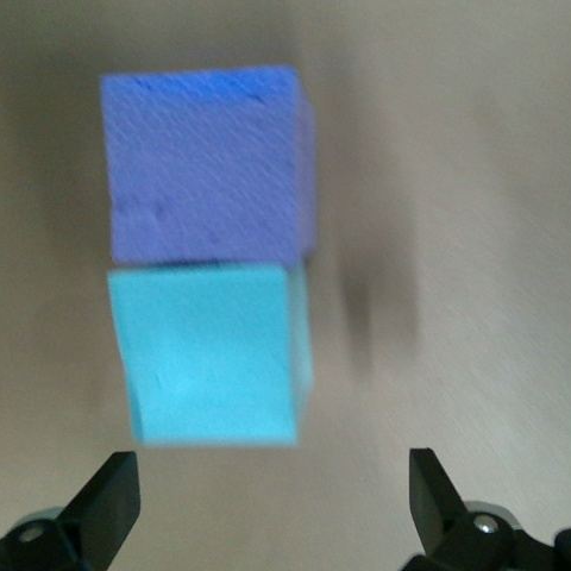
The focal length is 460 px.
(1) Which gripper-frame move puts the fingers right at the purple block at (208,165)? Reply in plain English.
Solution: 19 mm to the left, 99 mm up and 9 mm back, gripper frame.
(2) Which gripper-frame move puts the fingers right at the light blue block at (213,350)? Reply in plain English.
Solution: 20 mm to the left, 40 mm up and 6 mm back, gripper frame.
